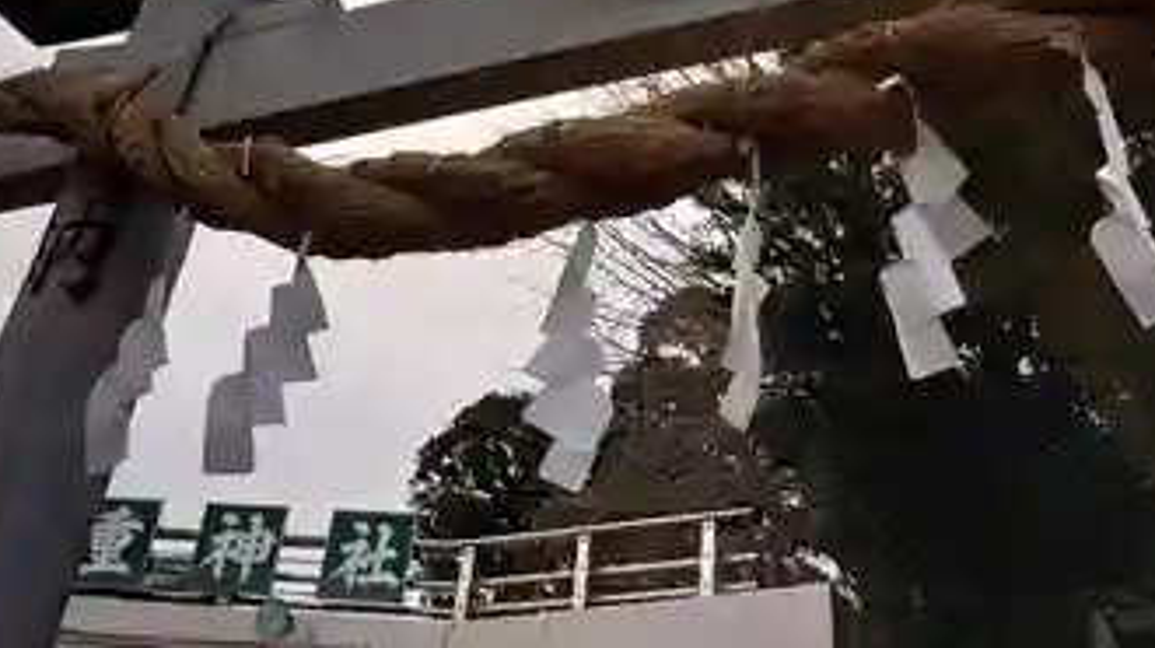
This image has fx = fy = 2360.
- In the real world, how wide is the white paper streamer at pixel (929, 250)?
- about 0.4 feet
- How long is the white paper streamer at pixel (929, 250) in reality?
- about 1.4 feet
- Work out how far the wooden beam at pixel (670, 15) is from the camera's viewpoint.
- about 14.2 feet
